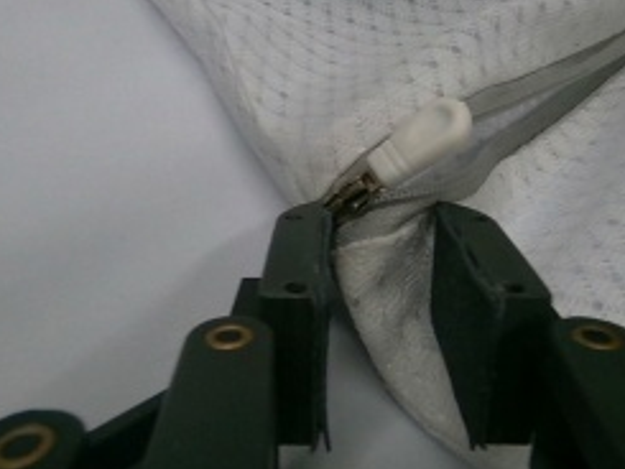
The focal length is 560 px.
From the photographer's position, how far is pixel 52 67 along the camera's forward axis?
143 millimetres

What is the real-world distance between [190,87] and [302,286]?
86 mm

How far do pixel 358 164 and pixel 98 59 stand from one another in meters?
0.087

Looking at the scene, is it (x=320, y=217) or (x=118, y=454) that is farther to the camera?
(x=320, y=217)

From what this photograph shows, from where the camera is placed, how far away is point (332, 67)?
0.430ft

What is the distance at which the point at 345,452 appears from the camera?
97 mm

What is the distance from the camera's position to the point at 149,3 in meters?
0.159

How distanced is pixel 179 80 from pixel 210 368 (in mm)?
99

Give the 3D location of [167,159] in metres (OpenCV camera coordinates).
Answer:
(-0.034, -0.018, 0.130)

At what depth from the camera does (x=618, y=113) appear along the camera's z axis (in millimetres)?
143

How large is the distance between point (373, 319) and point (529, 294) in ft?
0.090

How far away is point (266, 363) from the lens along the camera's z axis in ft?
0.209

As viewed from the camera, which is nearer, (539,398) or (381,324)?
(539,398)

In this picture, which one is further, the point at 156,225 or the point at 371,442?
the point at 156,225

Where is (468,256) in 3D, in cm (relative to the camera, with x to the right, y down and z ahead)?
(2.3, 0.3, 8.2)

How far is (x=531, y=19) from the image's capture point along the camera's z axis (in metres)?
0.119

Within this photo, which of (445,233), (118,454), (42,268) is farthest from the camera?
(42,268)

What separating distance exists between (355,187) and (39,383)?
6.6cm

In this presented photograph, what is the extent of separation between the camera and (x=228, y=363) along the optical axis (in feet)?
0.210

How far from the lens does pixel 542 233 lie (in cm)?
11.4

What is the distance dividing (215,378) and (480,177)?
0.078m

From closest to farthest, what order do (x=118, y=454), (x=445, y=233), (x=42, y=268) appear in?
1. (x=118, y=454)
2. (x=445, y=233)
3. (x=42, y=268)

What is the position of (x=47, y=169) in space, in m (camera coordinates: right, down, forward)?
(-0.060, -0.015, 0.126)
